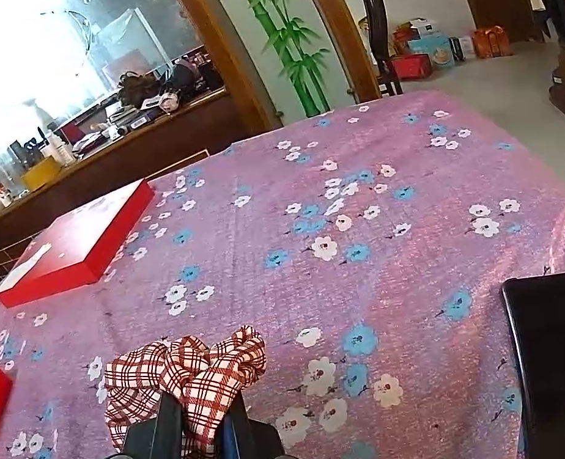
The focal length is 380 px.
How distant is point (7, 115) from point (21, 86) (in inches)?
5.22

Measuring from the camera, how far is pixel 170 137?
78.9cm

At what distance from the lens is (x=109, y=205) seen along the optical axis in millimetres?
572

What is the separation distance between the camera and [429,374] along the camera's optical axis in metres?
0.20

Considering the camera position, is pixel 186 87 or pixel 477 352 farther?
pixel 186 87

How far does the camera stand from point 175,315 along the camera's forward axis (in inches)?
12.82

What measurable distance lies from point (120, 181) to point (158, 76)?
0.929ft

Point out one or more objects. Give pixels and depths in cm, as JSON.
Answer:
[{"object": "red plaid scrunchie", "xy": [196, 368], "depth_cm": 11.1}]

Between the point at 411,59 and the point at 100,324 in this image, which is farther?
the point at 411,59

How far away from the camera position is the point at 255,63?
85.0 centimetres

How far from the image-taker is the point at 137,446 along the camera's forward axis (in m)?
0.07

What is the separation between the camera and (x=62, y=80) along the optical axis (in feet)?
2.89

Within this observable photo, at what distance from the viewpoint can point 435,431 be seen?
165mm

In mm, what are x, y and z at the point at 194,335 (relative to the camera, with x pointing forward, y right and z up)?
(293, -72, -87)

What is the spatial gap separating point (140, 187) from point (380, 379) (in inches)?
20.48

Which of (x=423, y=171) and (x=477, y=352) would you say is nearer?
(x=477, y=352)

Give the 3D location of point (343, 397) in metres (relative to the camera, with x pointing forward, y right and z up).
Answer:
(0.202, 0.039, -0.095)
